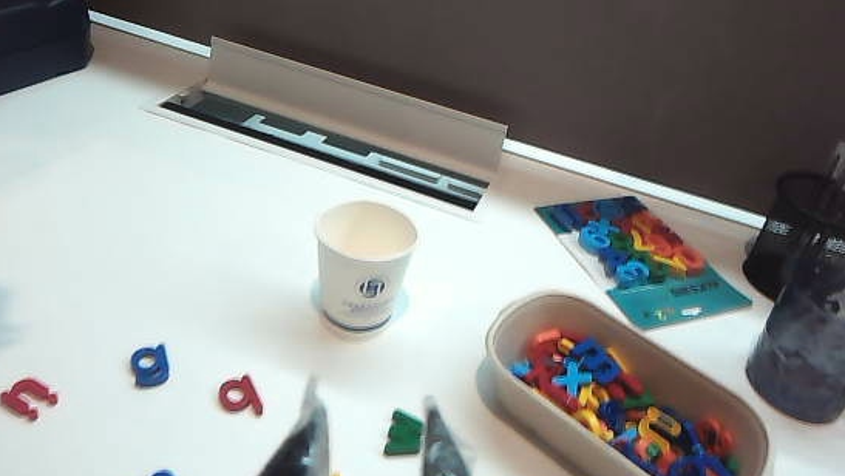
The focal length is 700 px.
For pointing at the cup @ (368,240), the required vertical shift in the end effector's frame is down.
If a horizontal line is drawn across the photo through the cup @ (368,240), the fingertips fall below it.
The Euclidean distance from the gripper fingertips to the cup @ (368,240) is 44 centimeters.
